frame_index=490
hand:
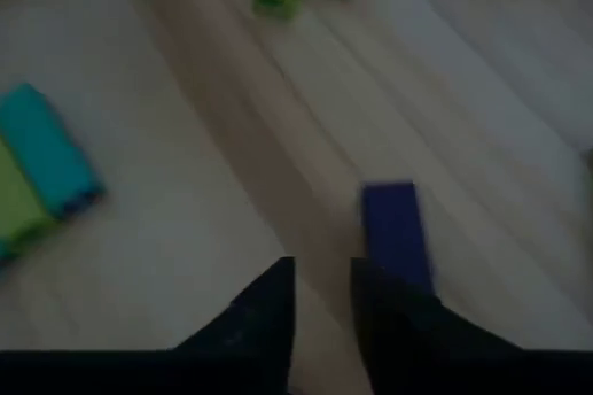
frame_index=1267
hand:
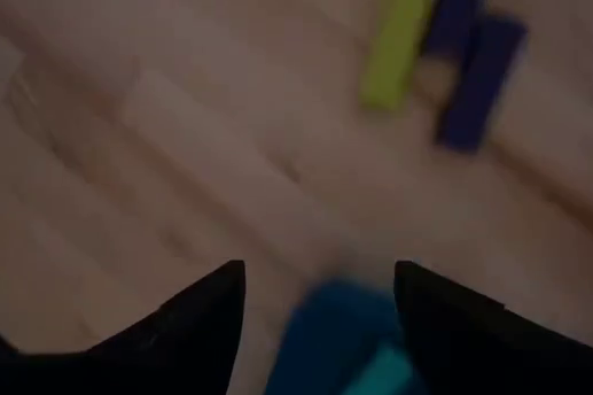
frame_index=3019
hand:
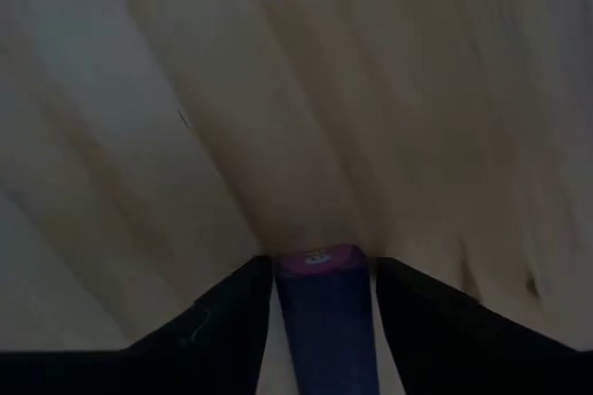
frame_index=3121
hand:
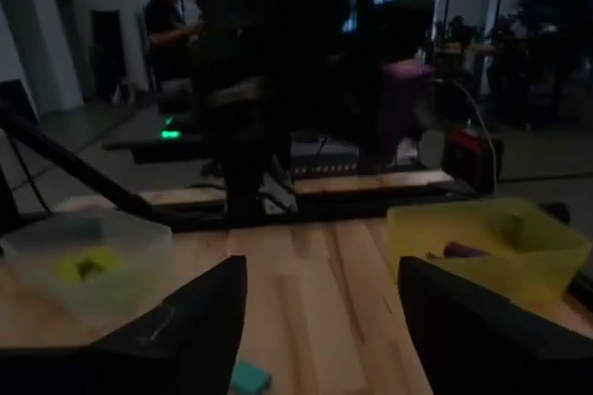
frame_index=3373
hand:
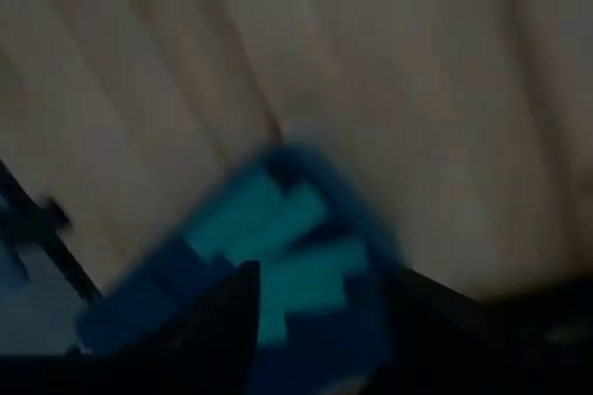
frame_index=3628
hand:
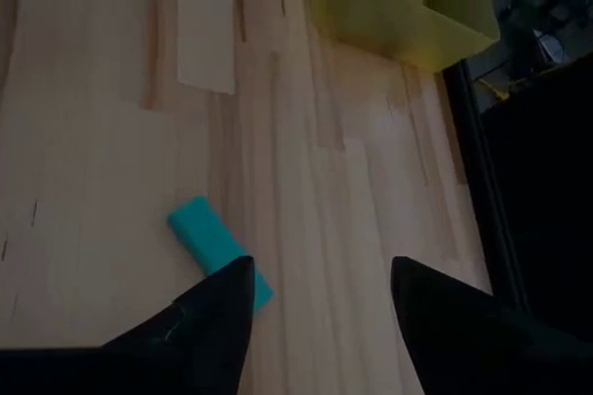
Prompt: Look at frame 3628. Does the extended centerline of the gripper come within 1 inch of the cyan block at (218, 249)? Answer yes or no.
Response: no

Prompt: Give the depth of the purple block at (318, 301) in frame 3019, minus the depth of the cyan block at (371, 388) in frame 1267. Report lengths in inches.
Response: -5.2 inches

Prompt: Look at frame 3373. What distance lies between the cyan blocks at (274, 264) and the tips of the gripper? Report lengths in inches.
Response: 4.7 inches

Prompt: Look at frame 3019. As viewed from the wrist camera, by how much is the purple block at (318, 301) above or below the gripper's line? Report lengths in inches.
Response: down by 0.1 inches

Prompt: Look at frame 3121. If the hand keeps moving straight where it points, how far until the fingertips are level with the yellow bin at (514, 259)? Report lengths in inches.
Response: 9.2 inches

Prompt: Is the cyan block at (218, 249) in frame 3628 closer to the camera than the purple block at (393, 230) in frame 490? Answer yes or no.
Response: no

